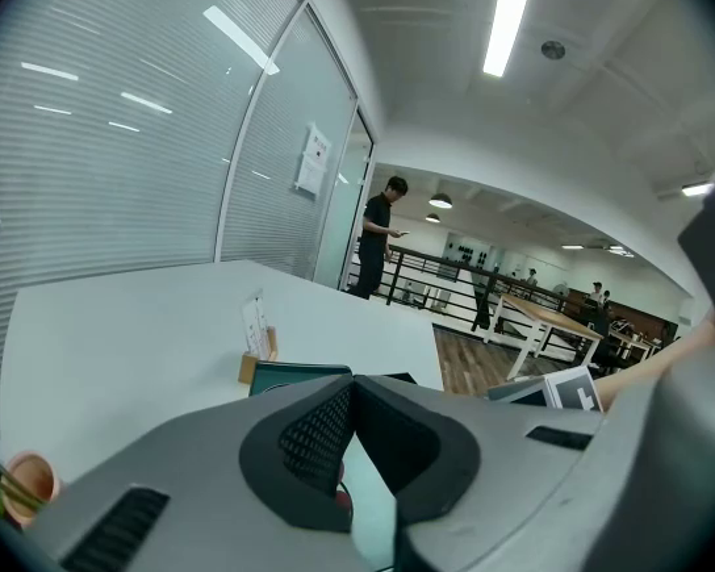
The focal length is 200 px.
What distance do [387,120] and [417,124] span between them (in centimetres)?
44.9

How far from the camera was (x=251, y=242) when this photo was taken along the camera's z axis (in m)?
1.06

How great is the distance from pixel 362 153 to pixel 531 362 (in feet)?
12.42

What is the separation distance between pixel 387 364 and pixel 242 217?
0.99m

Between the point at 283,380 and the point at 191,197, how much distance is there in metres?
0.85

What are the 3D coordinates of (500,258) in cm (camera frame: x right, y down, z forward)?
(297.1, -54.0, 358.0)

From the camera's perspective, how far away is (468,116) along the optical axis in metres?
2.04

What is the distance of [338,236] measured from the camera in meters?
2.34

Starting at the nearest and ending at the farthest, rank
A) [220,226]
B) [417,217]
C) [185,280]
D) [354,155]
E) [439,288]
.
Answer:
[185,280]
[220,226]
[354,155]
[439,288]
[417,217]

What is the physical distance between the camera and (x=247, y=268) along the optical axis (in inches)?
34.73

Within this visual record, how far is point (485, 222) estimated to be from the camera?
353.9 centimetres

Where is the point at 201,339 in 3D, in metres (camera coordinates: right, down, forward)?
(-0.327, 0.118, 0.352)

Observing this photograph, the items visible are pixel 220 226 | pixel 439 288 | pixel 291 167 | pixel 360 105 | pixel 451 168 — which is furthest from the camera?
pixel 439 288

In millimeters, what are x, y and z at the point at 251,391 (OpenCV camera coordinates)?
(-124, 126, 206)

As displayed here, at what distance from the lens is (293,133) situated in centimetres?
101.4

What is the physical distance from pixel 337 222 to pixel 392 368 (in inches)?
78.07

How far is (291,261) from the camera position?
1508 mm

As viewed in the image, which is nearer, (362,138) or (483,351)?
(362,138)

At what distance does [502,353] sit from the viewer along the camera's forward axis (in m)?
2.39

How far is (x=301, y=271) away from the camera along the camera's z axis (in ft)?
5.60

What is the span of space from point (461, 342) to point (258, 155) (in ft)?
9.72

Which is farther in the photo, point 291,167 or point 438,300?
point 438,300
